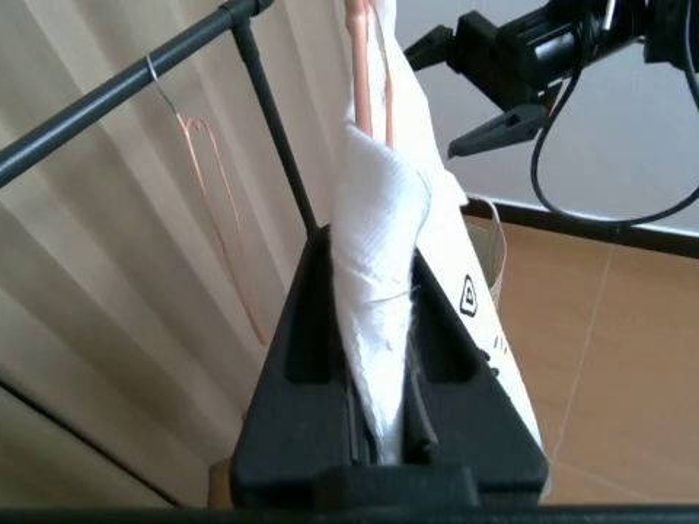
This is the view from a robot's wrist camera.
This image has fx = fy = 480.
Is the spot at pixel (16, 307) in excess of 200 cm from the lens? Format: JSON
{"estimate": false}
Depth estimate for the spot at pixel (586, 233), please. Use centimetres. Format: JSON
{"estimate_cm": 174.1}
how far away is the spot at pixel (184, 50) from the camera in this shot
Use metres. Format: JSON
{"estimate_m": 0.385}
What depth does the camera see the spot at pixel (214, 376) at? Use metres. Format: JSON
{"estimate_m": 1.215}
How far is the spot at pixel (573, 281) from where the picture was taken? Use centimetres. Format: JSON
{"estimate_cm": 164.5}
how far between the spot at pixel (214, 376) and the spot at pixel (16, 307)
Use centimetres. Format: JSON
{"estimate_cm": 55.2}
